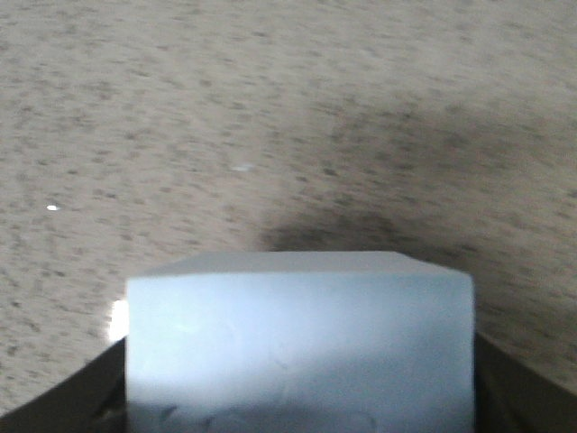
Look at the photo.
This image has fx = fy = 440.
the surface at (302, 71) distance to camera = 17.2 cm
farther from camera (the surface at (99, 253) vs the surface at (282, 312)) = the surface at (99, 253)
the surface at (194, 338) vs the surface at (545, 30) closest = the surface at (194, 338)
